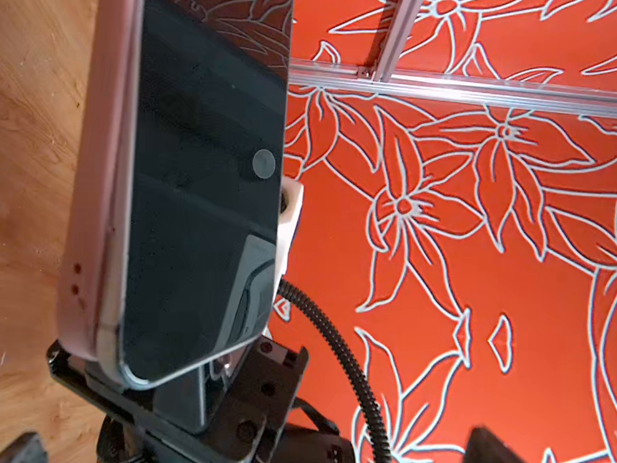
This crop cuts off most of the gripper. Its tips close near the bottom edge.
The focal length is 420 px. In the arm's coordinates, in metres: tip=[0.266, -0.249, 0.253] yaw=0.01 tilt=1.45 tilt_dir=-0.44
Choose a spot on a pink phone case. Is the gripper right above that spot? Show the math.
Pink phone case: pixel (96, 125)
Going straight down, the gripper lands: left of the picture
Gap right in the picture ≈ 0.044 m
Gap up in the picture ≈ 0.047 m
Picture right, in the arm's axes = (cos(yaw), sin(yaw)) = (cos(0.01), sin(0.01)) = (1.000, 0.010)
Picture up, in the arm's axes = (-sin(yaw), cos(yaw)) = (-0.010, 1.000)
Move = gap right × picture right + gap up × picture up = 0.044 × (1.000, 0.010) + 0.047 × (-0.010, 1.000) = (0.044, 0.047) m
Goal = tip + move = (0.266, -0.249) + (0.044, 0.047) = (0.310, -0.202) m
Distance to move = √(0.044² + 0.047²) = 0.064 m
Lined up (within 0.02 m)? 0.064 ≥ 0.02, so no
